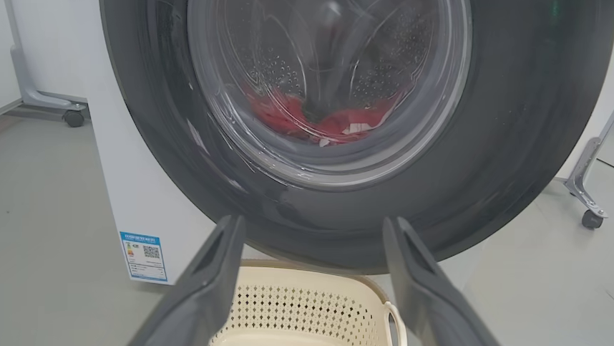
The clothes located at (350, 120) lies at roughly 45 cm from the camera.
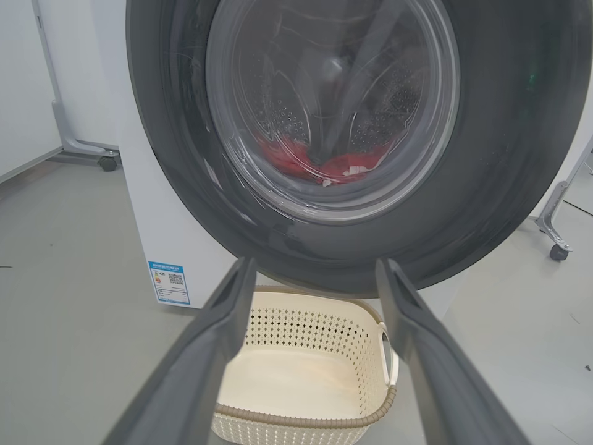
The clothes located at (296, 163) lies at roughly 45 cm from the camera.
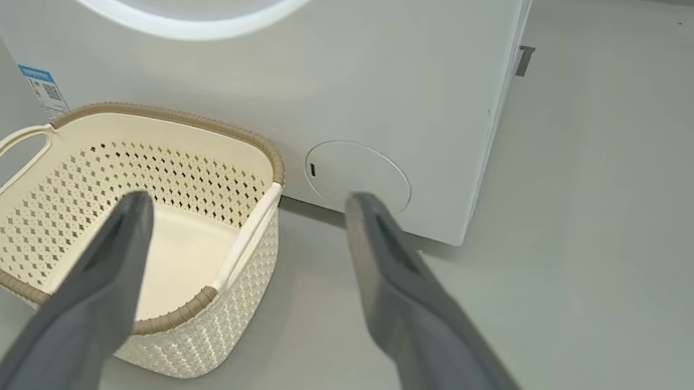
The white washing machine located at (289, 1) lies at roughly 41 cm from the camera.
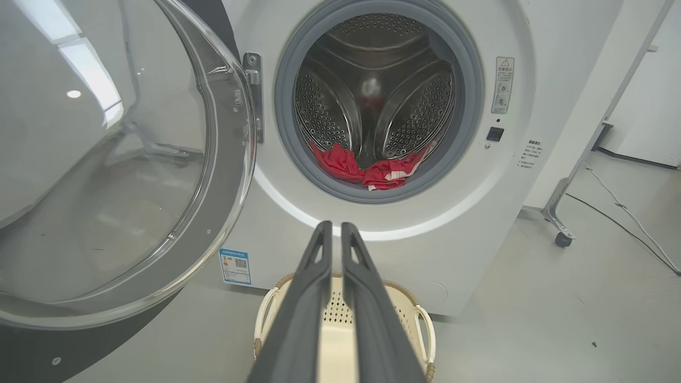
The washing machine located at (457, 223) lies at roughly 49 cm from the camera.
